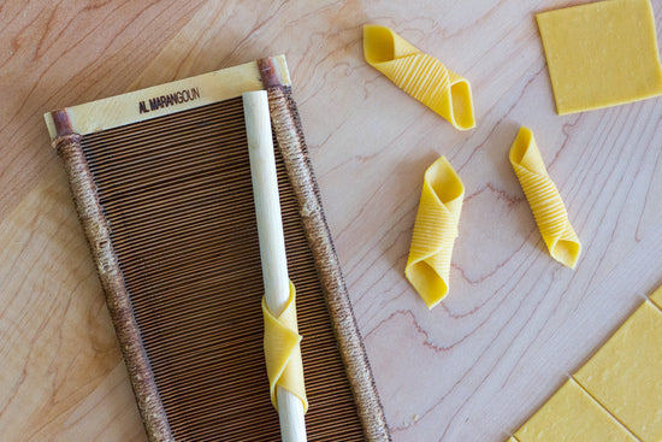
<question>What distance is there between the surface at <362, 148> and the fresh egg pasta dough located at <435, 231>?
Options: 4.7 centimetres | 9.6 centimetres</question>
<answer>4.7 centimetres</answer>
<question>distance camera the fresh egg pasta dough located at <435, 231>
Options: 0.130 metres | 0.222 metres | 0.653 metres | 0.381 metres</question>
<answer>0.381 metres</answer>
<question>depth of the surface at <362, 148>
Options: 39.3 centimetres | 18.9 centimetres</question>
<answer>39.3 centimetres</answer>
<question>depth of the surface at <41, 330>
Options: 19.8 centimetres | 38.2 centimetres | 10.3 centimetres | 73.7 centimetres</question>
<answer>38.2 centimetres</answer>
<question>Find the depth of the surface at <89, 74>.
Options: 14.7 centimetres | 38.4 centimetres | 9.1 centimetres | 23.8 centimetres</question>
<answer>38.4 centimetres</answer>
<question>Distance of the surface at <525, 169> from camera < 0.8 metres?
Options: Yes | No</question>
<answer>Yes</answer>
